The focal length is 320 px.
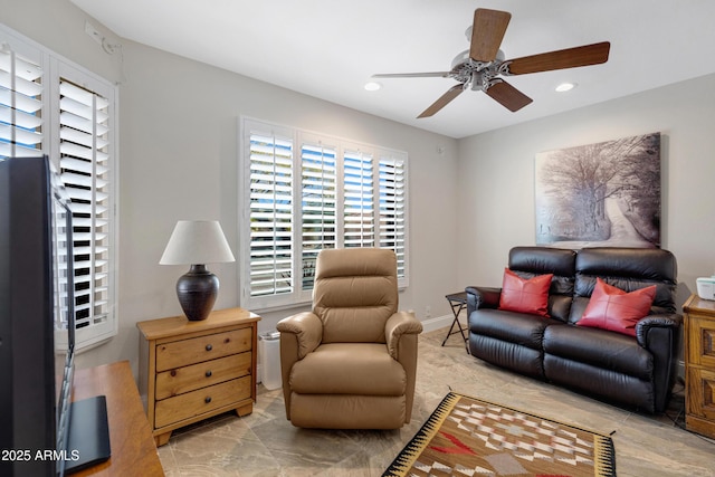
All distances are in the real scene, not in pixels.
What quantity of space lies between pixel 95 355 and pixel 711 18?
436 centimetres

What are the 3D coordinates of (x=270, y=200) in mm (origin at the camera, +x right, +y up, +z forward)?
(-761, 334, 2828)

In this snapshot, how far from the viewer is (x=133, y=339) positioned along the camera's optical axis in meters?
2.24

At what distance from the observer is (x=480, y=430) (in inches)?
82.5

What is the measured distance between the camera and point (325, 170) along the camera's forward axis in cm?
323

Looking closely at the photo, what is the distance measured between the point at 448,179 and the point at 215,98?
3.15 metres

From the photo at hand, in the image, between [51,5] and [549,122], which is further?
[549,122]

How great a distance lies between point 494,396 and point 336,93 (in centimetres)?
301

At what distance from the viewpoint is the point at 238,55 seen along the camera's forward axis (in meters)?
2.45

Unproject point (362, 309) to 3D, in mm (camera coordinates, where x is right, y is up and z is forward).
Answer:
(40, -564, 2541)

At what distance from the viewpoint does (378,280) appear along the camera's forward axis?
2627 mm

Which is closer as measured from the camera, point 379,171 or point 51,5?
point 51,5

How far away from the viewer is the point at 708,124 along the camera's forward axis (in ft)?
9.02

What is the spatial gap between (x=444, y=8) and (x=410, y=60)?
63cm

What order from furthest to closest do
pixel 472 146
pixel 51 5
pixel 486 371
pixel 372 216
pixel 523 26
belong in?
pixel 472 146 > pixel 372 216 > pixel 486 371 > pixel 523 26 > pixel 51 5

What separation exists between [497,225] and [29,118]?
4356mm

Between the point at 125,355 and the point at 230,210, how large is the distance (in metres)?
1.26

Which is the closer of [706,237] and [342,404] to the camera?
[342,404]

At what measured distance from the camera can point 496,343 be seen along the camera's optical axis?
2990mm

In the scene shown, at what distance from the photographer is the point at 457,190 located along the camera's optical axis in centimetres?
469

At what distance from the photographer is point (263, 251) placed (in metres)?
2.79

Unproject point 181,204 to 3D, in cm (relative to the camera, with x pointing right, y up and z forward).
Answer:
(-134, 25, 245)

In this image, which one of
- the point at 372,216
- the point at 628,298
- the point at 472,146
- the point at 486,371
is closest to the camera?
the point at 628,298
